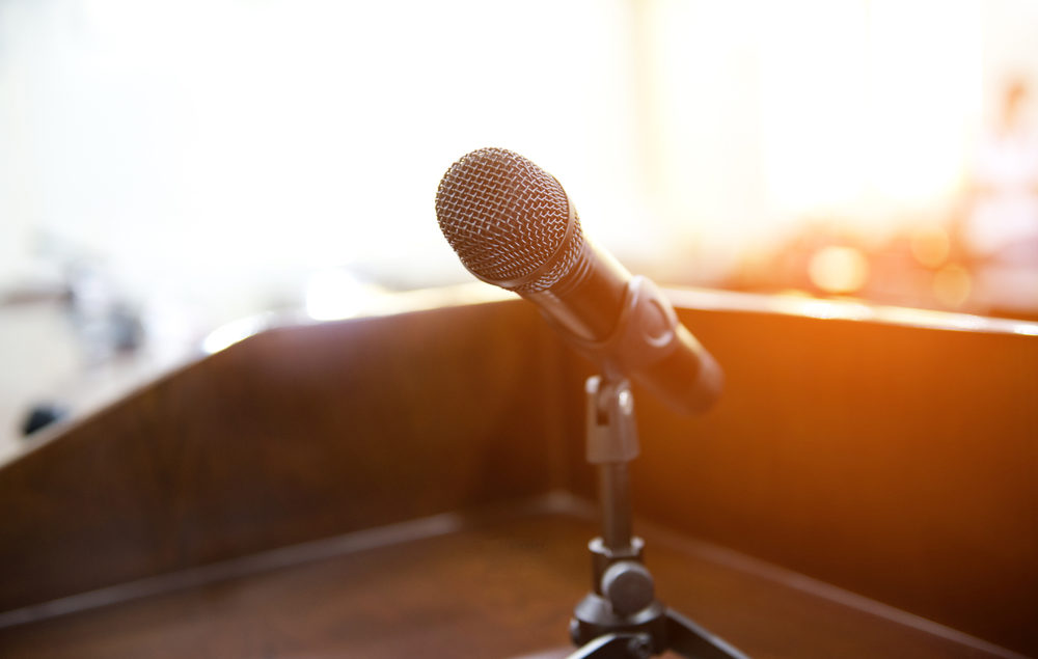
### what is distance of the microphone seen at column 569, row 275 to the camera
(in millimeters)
518 mm

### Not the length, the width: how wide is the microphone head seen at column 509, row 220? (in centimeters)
4.6 cm

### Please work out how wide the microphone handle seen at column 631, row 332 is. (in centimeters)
4.0 cm

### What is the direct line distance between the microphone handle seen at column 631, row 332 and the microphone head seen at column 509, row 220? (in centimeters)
8.6 cm

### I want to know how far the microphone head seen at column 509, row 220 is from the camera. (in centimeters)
48.8 cm

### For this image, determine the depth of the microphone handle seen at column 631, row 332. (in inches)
21.5 in

